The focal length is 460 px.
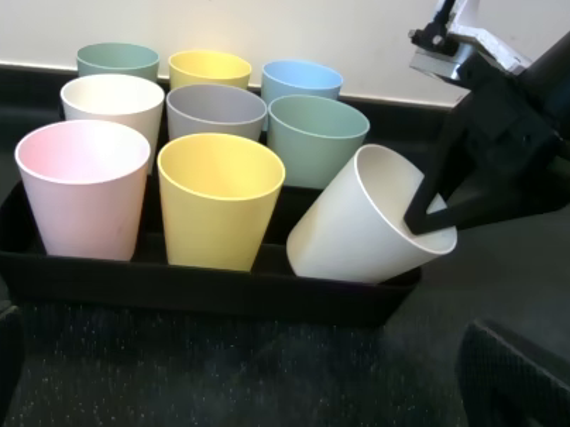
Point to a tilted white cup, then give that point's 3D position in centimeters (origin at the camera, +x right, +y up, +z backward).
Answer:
(353, 226), at (3.6, -0.7, -26.0)

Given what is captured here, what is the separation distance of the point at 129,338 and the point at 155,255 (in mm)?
73

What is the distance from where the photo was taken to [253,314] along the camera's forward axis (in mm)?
287

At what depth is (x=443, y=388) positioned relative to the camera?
279 millimetres

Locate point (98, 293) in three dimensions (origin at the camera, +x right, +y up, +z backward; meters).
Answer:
(-0.112, -0.048, -0.262)

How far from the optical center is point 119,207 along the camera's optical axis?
249 millimetres

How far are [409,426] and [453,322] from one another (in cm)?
9.3

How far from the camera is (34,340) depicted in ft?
0.80

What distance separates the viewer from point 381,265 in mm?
267

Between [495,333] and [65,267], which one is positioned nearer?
[495,333]

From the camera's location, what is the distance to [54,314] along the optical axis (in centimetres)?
26.0

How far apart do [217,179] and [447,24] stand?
166 millimetres

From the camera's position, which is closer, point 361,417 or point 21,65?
point 361,417

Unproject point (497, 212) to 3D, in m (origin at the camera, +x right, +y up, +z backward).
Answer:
(0.105, 0.001, -0.248)

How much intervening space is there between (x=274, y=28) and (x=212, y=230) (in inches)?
10.76

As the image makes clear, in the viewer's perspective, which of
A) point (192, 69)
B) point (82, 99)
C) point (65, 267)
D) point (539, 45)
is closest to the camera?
point (65, 267)

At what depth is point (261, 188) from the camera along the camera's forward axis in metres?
0.29

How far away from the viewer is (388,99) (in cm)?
50.8
